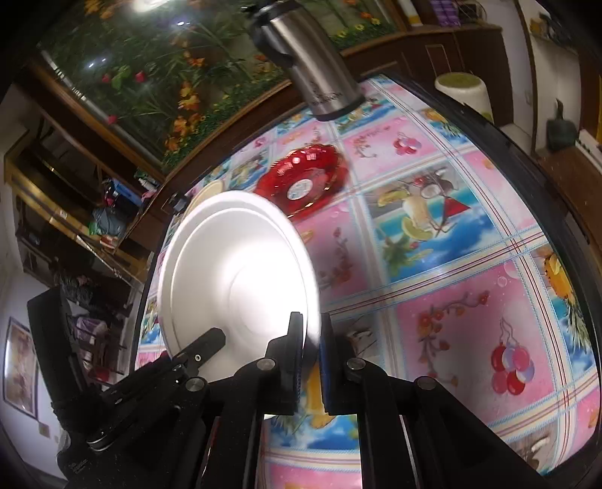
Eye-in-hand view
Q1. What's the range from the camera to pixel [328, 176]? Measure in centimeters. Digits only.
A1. 32.2

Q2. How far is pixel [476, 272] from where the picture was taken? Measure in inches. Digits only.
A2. 6.5

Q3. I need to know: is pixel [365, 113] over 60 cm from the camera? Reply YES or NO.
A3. NO

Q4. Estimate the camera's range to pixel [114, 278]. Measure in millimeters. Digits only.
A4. 2873

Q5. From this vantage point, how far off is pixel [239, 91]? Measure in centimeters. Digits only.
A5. 102.7

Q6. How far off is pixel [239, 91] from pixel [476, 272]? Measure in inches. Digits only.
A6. 55.0

